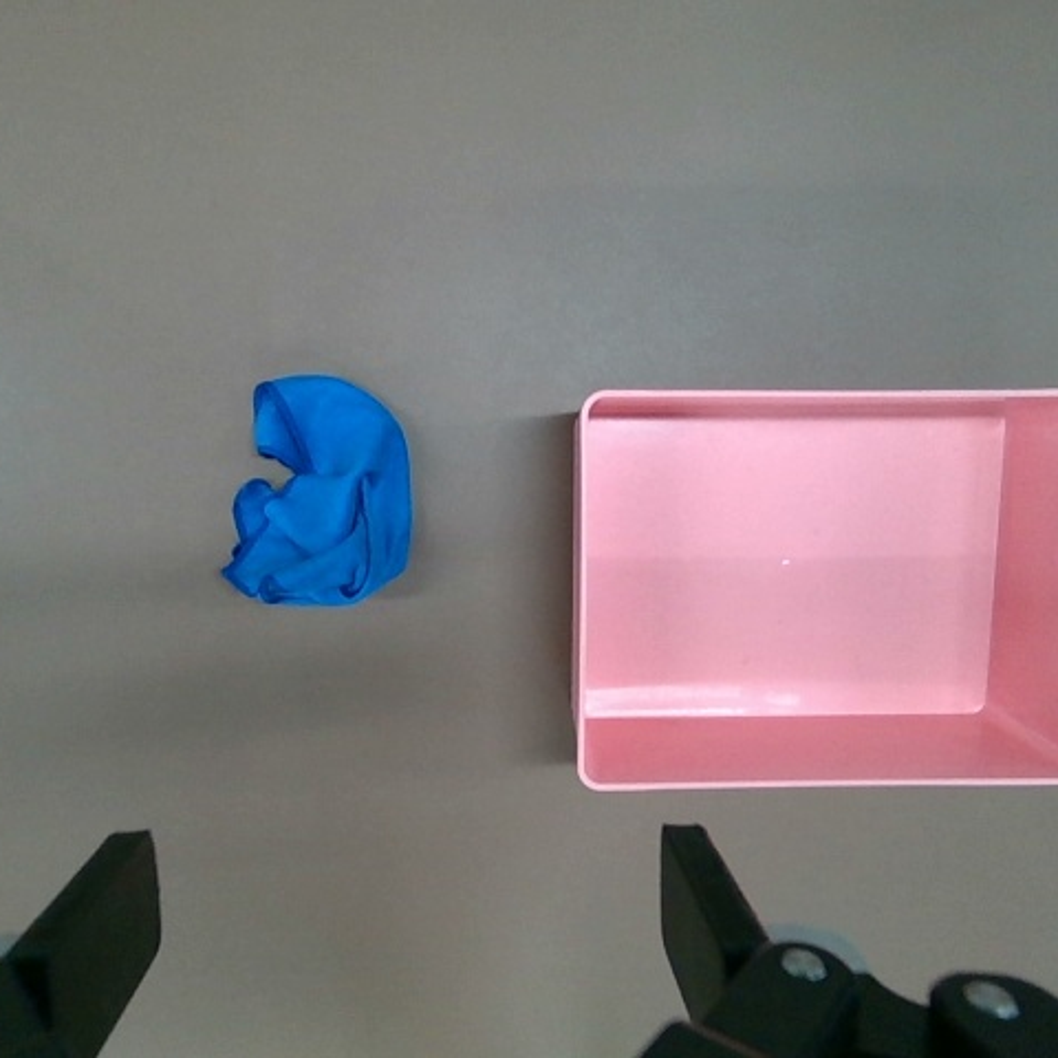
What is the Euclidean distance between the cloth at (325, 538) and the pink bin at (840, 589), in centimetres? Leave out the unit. 36.5
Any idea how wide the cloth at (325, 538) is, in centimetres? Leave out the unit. 11.4
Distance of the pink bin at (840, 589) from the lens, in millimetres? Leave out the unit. 607
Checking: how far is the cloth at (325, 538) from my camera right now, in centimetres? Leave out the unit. 56.7
